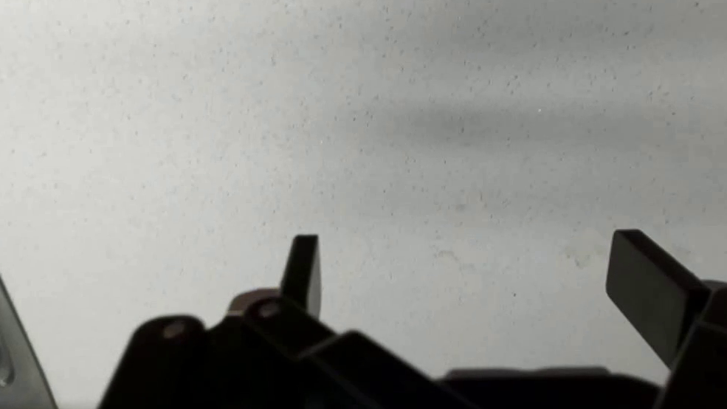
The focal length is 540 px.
**Is the spot at 89,291 set back farther from the camera than the spot at 486,47? (Y/N)**
Y

**Based on this photo, what's the distance between the spot at 486,47 and the spot at 593,244?**
approximately 24.4 centimeters

**what is distance of the spot at 593,244 to the camera**
approximately 56.8 centimeters

**Give the 3D distance separating the spot at 374,19 and the spot at 89,291.**
approximately 46.1 centimeters

